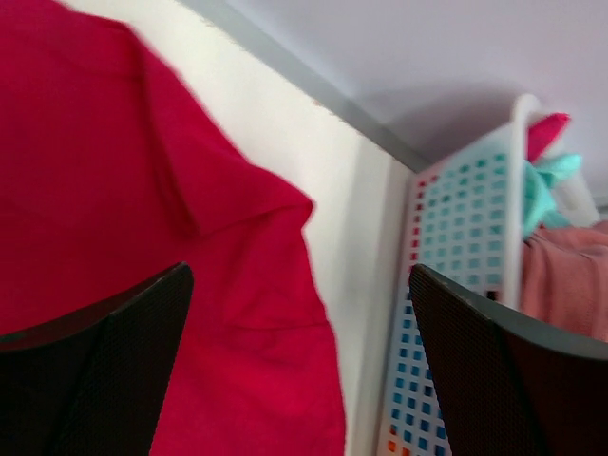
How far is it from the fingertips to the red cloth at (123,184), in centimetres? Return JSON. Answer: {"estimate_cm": 9.2}
